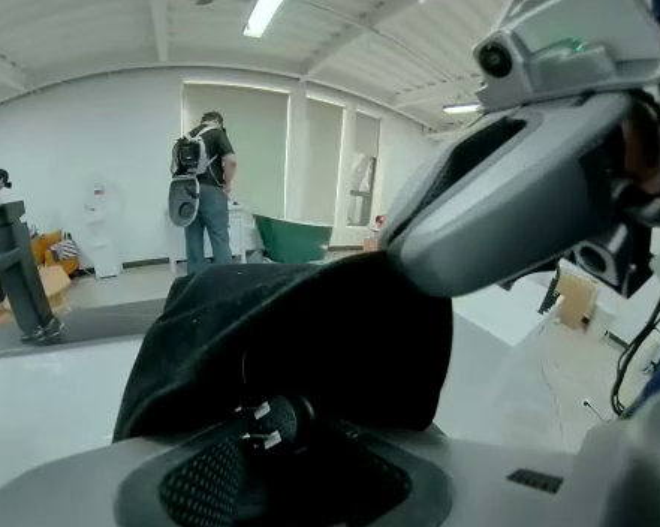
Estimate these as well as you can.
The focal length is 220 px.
Question: the depth at the spot at (x=180, y=276)?
a: 238 cm
b: 88 cm
c: 145 cm
d: 54 cm
Answer: a: 238 cm

Question: Tell me the distance between the camera and the spot at (x=90, y=277).
a: 201 cm
b: 35 cm
c: 63 cm
d: 112 cm
Answer: a: 201 cm

Question: Based on this photo, what's the distance between the spot at (x=129, y=265) and the spot at (x=180, y=276)?
a: 102 cm
b: 56 cm
Answer: a: 102 cm

Question: Which one's further back, the spot at (x=193, y=198) or the spot at (x=341, y=250)?
a: the spot at (x=341, y=250)
b: the spot at (x=193, y=198)
Answer: a: the spot at (x=341, y=250)

